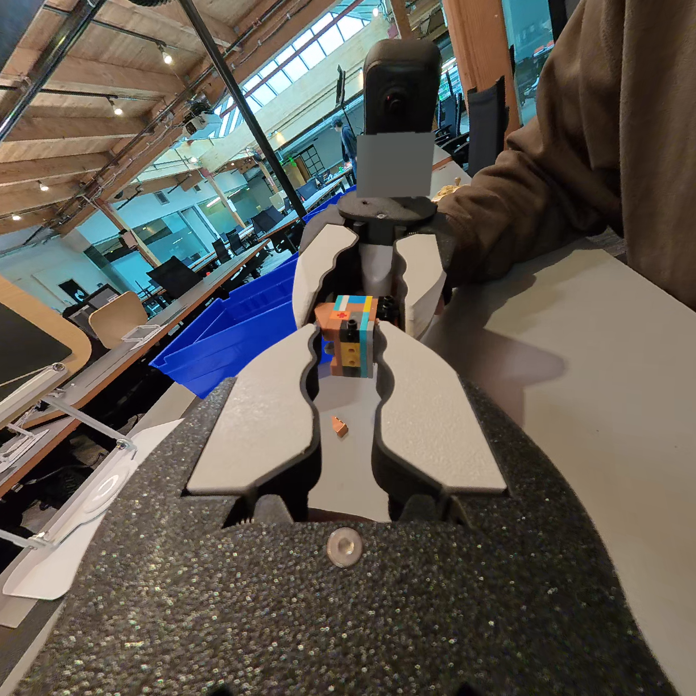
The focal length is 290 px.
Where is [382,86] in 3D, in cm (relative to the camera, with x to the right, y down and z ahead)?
(2.0, -15.2, 17.0)

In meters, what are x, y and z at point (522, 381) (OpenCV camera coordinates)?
(0.139, 0.027, 0.232)

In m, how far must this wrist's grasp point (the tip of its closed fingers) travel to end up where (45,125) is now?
6.36

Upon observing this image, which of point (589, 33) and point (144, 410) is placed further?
point (144, 410)

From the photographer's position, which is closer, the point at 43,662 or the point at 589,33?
the point at 43,662

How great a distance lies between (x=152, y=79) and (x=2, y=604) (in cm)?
639.5

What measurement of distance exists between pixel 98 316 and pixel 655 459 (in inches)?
84.60

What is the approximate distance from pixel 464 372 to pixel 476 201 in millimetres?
198

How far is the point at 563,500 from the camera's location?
0.06 meters

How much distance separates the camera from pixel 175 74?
4645 mm

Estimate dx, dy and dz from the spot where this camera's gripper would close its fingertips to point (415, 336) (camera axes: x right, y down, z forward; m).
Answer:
(0.034, 0.003, 0.002)

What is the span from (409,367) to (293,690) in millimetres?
77

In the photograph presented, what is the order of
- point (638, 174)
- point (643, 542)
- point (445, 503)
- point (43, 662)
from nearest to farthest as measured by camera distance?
point (43, 662) < point (445, 503) < point (643, 542) < point (638, 174)

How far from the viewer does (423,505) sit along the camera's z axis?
0.06m

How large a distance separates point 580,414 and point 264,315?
1.011 feet

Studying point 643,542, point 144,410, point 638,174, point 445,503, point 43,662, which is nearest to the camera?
point 43,662

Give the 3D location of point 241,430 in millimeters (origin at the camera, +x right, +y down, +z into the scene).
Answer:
(-28, 22, 76)

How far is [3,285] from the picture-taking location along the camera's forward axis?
0.42 meters

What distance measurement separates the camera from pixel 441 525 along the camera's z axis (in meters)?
0.05

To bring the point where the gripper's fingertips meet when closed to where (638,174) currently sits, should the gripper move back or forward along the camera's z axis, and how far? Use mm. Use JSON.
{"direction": "forward", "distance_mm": 70}

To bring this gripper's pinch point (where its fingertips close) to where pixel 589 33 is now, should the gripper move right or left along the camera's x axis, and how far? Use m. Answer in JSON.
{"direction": "right", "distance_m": 0.186}

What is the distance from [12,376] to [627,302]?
68.8cm

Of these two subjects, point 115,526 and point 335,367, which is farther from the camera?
point 335,367

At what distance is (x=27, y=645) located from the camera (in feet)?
0.86

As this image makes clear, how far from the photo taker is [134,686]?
3.7 cm

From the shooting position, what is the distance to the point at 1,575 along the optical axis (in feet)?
1.21

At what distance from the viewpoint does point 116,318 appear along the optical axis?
172.9 centimetres
